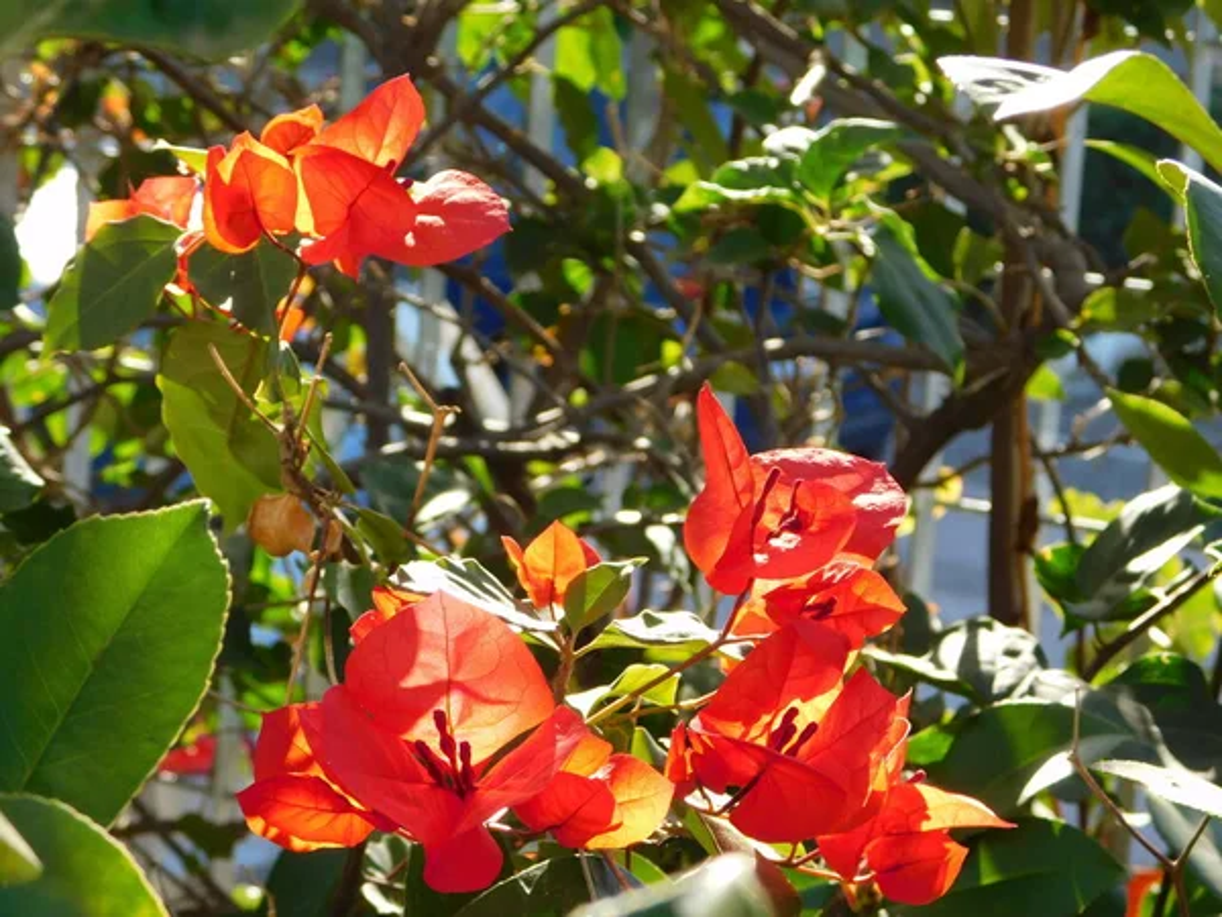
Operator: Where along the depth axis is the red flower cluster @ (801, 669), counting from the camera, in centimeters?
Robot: 59.2 centimetres from the camera.
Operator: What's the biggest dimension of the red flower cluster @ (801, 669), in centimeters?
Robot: 13.0 centimetres or so.
